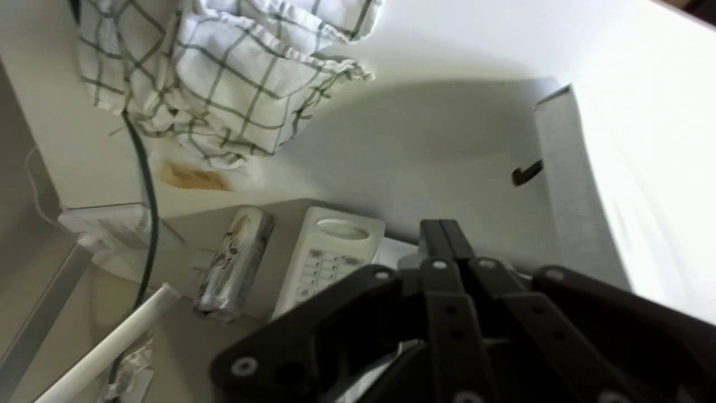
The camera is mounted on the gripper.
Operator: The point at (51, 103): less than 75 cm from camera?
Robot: Yes.
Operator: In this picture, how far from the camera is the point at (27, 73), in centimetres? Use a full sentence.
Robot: The point at (27, 73) is at a depth of 44.5 cm.
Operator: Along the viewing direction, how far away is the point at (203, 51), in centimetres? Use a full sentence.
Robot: The z-distance from the camera to the point at (203, 51) is 33.6 cm.
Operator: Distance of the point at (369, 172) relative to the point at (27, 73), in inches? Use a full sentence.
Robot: The straight-line distance between the point at (27, 73) and the point at (369, 172) is 15.2 in.
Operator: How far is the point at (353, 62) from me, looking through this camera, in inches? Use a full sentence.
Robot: Looking through the camera, the point at (353, 62) is about 14.4 in away.
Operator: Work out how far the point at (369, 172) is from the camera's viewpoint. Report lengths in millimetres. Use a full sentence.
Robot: From where the picture was taken, the point at (369, 172) is about 467 mm away.
